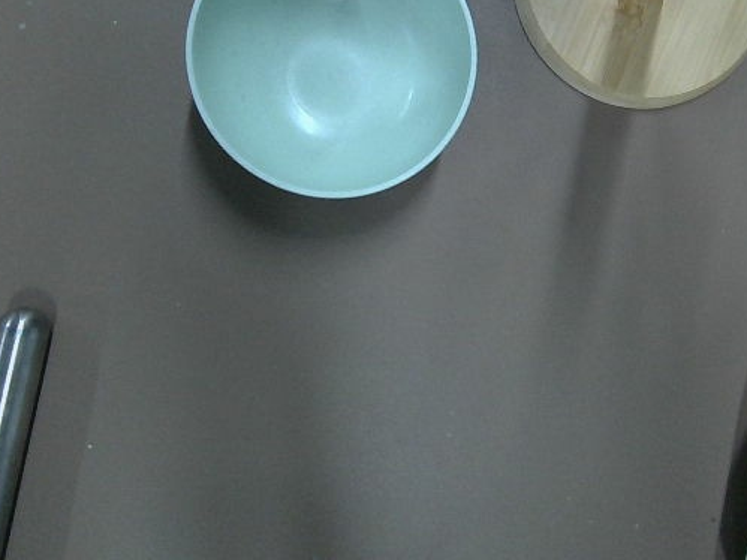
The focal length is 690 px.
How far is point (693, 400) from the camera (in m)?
0.396
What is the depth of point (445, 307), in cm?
38.1
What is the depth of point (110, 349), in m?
0.363
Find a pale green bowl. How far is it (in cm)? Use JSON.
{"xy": [331, 36], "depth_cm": 36.7}
